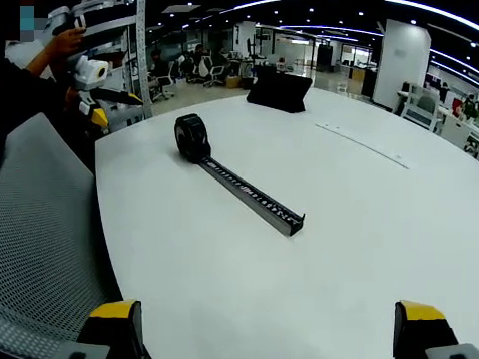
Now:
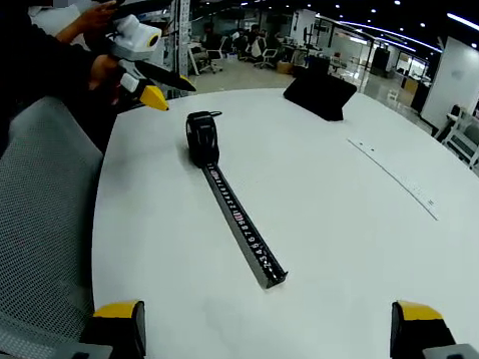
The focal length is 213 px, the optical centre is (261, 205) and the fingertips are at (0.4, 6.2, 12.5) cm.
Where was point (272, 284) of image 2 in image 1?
[293, 231]
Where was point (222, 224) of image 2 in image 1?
[233, 199]
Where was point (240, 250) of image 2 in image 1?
[256, 214]
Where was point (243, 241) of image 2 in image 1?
[256, 206]
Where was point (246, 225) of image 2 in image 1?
[254, 193]
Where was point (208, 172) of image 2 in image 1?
[205, 165]
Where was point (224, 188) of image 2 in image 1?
[224, 172]
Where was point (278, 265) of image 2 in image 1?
[294, 213]
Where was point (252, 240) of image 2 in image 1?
[264, 202]
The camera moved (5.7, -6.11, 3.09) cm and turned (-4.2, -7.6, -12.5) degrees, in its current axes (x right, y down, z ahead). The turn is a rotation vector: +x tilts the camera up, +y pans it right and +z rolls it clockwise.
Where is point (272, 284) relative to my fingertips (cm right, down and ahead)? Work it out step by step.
Same point in image 1: (293, 231)
Lens distortion: small
Corrected for the turn = (293, 231) rotated by (4.2, 7.6, 12.5) degrees = (317, 225)
Disparity in y = 225 - 284 = -59 px
Pixels from centre = 225 - 205 = 20 px
Depth = (focal length × move down - pixels from centre × move ahead) / disparity = (213 × (-6.11) - 20 × 3.09) / (-59) = (-1301.43 - 61.8) / (-59) = -1363.23 / (-59) = 23.1 cm
Right of the camera ≈ 1.3 cm
Down from the camera ≈ 9.0 cm
Offset = (right, down, depth) - fingertips = (1.3, 9.0, 23.1) - (0.4, 6.2, 12.5) = (0.9, 2.8, 10.6) cm
Between the fingers? no
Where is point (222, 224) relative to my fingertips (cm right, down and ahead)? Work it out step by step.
Same point in image 1: (233, 199)
Lens distortion: small
Corrected for the turn = (233, 199) rotated by (4.2, 7.6, 12.5) degrees = (265, 181)
Disparity in x = 265 - 222 = 43 px
Pixels from centre = 265 - 261 = 4 px
Depth = (focal length × move right - pixels from centre × move ahead) / disparity = (213 × 5.7 - 4 × 3.09) / 43 = (1214.1 - 12.36) / 43 = 1201.74 / 43 = 27.9 cm
Right of the camera = (x - centre x) × depth / focal length = (222 - 261) × 27.9 / 213 = -5.1 cm
Down from the camera = (y - centre y) × depth / focal length = (224 - 205) × 27.9 / 213 = 2.5 cm
Offset = (right, down, depth) - fingertips = (-5.1, 2.5, 27.9) - (0.4, 6.2, 12.5) = (-5.5, -3.7, 15.4) cm
Between the fingers? no
